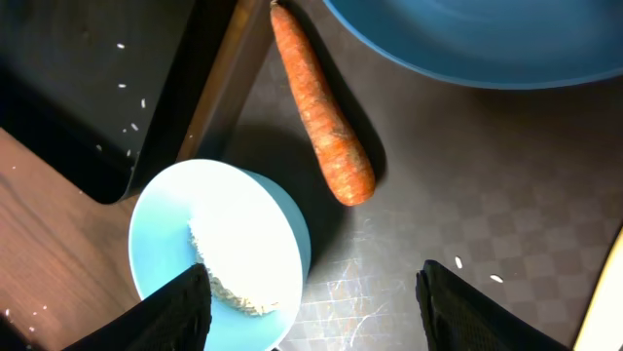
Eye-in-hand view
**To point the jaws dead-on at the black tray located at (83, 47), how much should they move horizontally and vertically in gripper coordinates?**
left: 7.5 inches, up: 2.3 inches

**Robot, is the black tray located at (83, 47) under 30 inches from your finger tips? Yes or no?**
yes

